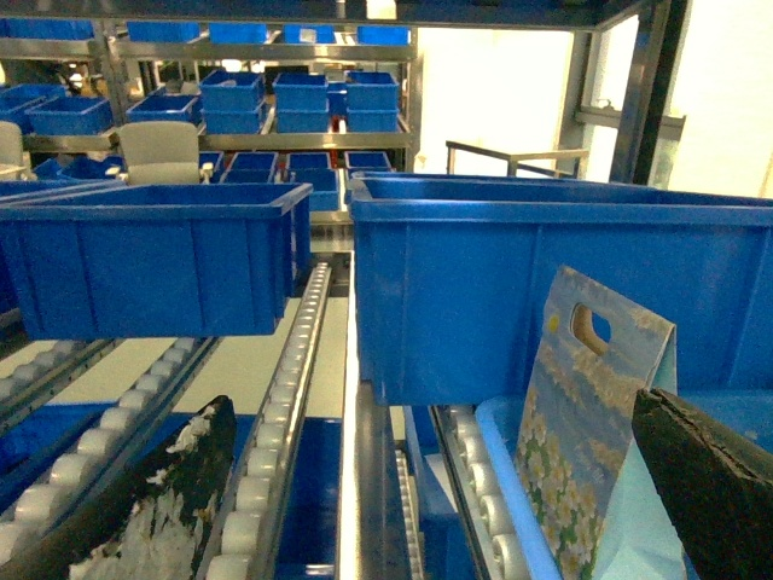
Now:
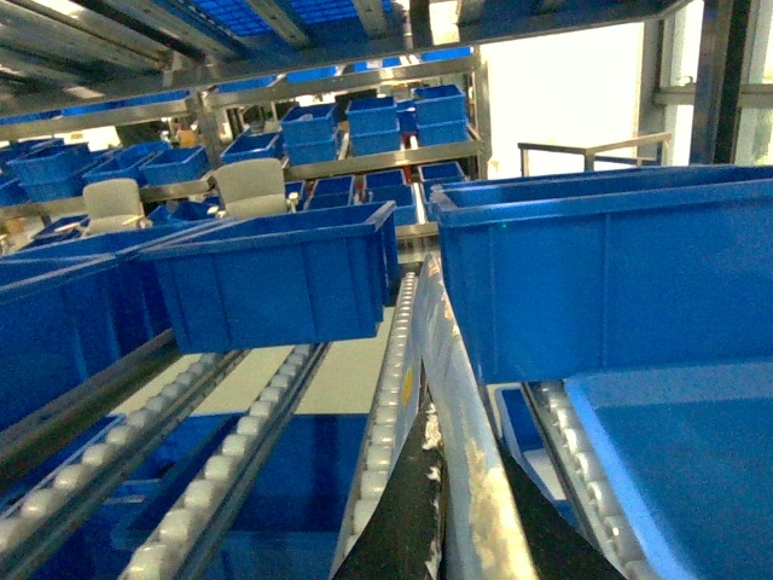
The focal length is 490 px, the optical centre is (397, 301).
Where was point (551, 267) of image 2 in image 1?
[472, 278]
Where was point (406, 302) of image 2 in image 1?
[313, 296]
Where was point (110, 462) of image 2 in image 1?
out of view
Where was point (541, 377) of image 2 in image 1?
[452, 401]
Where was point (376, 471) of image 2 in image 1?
[244, 511]
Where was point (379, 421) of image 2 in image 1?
[260, 441]
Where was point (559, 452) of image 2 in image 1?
[464, 488]
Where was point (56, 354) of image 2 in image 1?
out of view
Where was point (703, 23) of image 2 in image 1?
[635, 44]
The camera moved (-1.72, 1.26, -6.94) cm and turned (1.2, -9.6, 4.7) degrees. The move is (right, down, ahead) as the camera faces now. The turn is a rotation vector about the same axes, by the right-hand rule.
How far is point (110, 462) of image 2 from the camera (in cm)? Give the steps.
In image 1: out of view, so can't triangulate
Depth by eye ≈ 49.6 cm
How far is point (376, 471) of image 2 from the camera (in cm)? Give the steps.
In image 1: (244, 511)
Lens distortion: small
Without the rotation = (244, 511) rotated by (-1.2, 9.6, -4.7) degrees = (347, 524)
Parallax in y = 524 − 471 = 53 px
Pixels from centre = 524 − 301 = 223 px
Depth = (focal length × move down − pixels from centre × move ahead) ÷ parallax = (490 × 1.26 − 223 × (-6.94)) ÷ 53 = (617.4 − (-1547.62)) ÷ 53 = 2165.02 ÷ 53 = 40.8 cm
